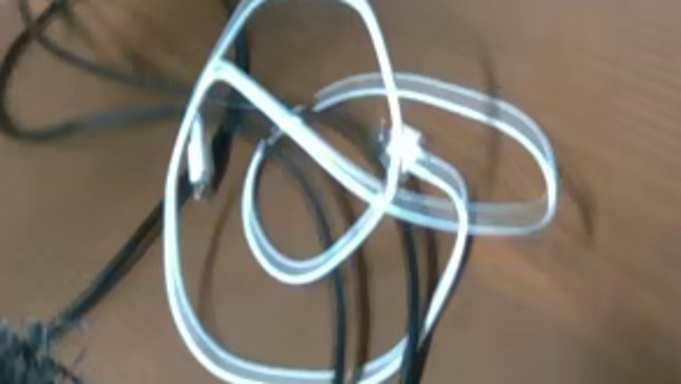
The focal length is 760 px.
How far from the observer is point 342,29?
1.145ft

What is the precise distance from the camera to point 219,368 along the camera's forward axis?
270 millimetres

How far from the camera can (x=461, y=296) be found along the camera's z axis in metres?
0.256

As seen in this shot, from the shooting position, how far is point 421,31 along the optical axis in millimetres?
332

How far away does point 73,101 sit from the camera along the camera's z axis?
380 millimetres

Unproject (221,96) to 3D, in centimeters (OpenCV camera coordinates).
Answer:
(-5.3, -4.4, 34.5)

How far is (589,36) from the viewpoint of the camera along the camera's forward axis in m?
0.302

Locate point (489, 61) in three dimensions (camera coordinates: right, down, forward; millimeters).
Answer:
(63, -55, 310)

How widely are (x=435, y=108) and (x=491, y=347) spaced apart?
105mm

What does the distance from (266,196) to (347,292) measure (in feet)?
0.192

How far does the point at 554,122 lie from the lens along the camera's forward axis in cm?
28.4

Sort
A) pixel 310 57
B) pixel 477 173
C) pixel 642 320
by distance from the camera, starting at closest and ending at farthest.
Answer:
pixel 642 320, pixel 477 173, pixel 310 57

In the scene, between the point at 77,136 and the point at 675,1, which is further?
the point at 77,136

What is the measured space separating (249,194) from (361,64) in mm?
77

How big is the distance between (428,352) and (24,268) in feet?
0.587

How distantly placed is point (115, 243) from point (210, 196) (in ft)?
0.143

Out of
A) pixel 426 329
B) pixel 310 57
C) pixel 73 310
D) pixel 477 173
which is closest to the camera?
pixel 426 329

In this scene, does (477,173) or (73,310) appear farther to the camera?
(73,310)

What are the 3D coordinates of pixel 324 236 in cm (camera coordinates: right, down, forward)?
(-0.6, 1.6, 28.8)

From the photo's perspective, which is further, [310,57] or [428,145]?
[310,57]

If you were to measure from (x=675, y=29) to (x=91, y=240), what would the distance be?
0.254 meters

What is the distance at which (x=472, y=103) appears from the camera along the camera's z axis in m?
0.301

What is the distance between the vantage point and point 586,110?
282 mm
